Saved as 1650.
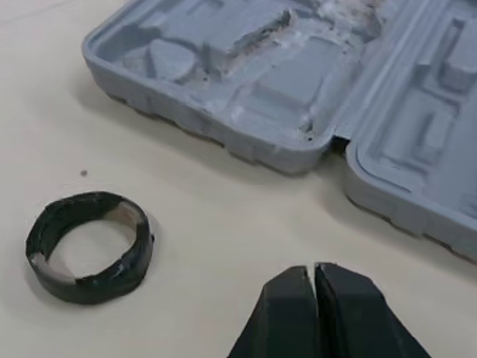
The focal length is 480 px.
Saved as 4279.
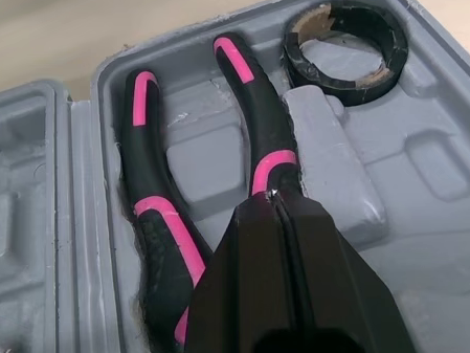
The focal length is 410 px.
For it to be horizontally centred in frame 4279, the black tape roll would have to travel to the left.
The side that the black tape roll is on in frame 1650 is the left.
